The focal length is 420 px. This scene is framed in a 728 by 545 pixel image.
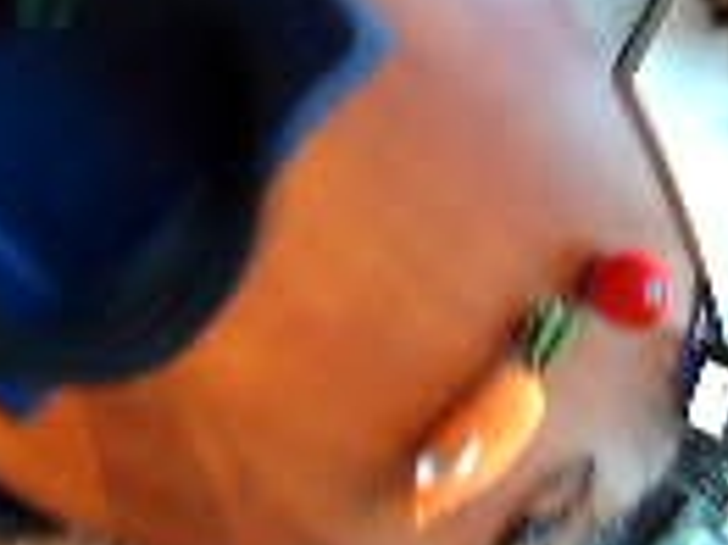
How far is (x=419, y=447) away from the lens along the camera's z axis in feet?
1.259

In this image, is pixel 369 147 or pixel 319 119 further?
pixel 369 147

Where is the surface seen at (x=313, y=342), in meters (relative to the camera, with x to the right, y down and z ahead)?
(-0.036, 0.051, 0.308)

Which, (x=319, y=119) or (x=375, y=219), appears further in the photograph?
(x=375, y=219)

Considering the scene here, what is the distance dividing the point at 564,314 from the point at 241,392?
0.280m

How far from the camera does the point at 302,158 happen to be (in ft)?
0.869

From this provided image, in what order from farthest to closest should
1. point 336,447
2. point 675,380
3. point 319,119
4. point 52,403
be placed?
point 675,380 → point 336,447 → point 52,403 → point 319,119

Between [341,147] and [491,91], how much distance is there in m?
0.136

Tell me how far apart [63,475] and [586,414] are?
0.548m

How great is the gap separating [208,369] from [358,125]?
199 millimetres

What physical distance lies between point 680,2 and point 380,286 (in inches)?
19.77

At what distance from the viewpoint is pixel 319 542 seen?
0.375 m

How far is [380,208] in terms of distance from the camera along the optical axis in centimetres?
29.8

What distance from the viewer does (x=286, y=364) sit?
305 millimetres

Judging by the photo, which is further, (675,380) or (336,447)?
(675,380)

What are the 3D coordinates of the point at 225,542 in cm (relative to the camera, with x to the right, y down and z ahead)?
(-11.6, 24.4, 33.4)

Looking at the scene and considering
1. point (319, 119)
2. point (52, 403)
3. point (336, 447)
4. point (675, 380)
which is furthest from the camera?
point (675, 380)

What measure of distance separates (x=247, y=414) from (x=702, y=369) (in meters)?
0.722

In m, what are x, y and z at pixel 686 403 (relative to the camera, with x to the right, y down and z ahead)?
(0.570, 0.261, 0.639)

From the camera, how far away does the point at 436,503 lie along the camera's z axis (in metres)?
0.333

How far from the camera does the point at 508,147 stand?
0.328m

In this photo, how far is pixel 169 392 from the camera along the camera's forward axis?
0.277 meters

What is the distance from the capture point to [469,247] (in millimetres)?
339
